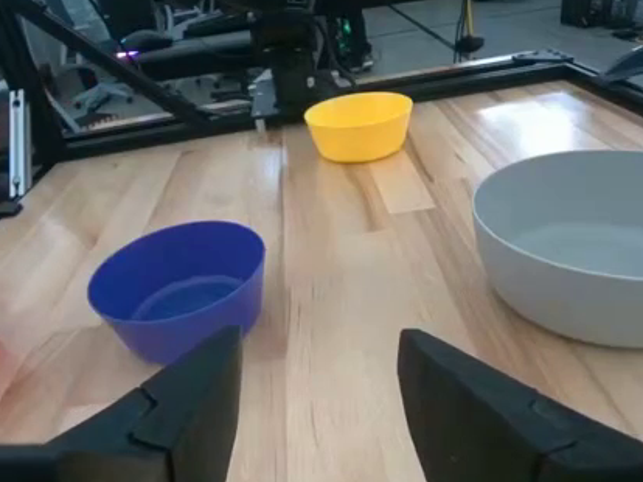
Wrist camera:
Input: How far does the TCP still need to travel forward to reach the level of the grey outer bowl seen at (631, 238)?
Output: 236 mm
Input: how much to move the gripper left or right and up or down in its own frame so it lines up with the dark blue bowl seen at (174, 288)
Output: 95 mm left, then 104 mm down
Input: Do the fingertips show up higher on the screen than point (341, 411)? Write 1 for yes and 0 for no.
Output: 1
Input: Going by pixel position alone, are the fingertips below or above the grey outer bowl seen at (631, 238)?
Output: below
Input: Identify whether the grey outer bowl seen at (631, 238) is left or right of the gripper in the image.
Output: right
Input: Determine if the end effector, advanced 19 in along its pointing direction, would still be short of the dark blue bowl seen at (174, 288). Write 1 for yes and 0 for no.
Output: 0
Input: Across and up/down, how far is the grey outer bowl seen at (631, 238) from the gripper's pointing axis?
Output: 233 mm right, then 53 mm down
